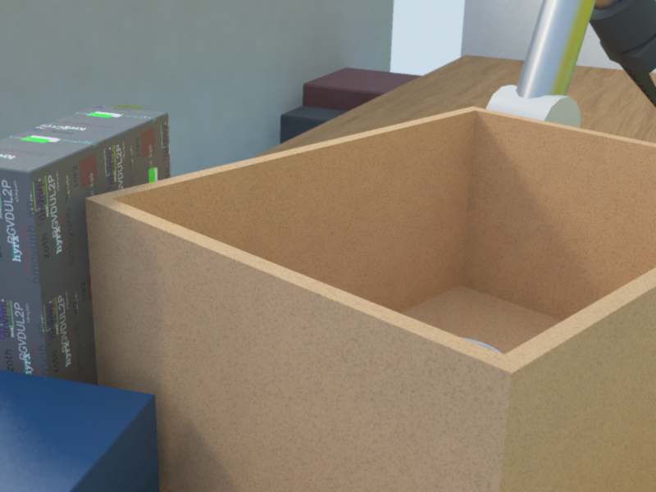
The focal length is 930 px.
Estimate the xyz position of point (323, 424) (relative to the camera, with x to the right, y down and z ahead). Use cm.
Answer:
(-0.2, 8.7, 45.3)

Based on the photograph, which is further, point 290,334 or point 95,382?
point 95,382

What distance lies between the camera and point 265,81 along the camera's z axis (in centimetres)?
169.3

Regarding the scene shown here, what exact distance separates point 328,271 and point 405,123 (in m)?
0.14

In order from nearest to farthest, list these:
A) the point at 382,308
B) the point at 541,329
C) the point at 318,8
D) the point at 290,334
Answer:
the point at 382,308 < the point at 290,334 < the point at 541,329 < the point at 318,8

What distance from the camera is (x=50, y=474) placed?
0.46m

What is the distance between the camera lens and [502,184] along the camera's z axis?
815 mm

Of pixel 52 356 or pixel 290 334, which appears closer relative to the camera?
pixel 290 334

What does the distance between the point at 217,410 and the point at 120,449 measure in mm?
56

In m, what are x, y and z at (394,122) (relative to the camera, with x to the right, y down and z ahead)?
(0.107, -0.200, 1.507)

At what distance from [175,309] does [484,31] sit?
1766mm

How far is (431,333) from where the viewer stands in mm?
396

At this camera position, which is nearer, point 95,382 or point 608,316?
point 608,316

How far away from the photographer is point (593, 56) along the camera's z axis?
81.11 inches

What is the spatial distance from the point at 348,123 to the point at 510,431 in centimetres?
114.9

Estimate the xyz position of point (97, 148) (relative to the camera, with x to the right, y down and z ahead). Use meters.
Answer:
(-0.140, -0.059, 0.565)

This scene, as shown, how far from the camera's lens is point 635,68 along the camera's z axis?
964 millimetres

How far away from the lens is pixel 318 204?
69.5 centimetres

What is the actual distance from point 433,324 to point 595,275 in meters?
0.14

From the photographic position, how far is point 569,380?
1.335 ft

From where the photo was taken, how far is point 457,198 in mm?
831

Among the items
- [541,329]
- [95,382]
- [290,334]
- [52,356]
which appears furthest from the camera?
[541,329]

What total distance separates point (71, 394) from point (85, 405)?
0.051ft
